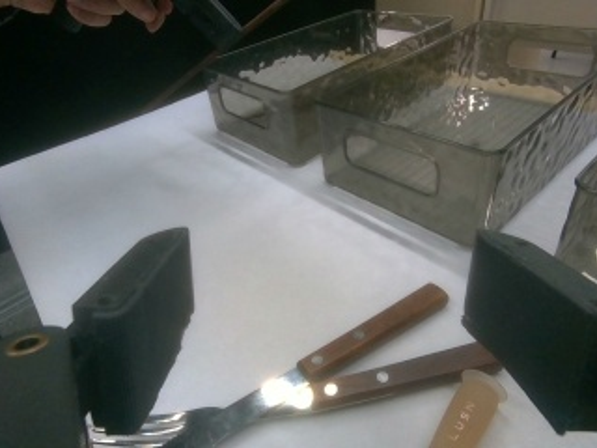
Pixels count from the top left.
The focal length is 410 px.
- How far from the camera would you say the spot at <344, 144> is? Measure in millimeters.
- 319 mm
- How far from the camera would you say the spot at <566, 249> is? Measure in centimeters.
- 21.9 cm
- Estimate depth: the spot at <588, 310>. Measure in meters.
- 0.069 m
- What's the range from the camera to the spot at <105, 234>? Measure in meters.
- 0.349 m
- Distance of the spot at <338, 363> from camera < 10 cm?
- no
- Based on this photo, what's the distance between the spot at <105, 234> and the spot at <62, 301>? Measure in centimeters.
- 7.5 cm
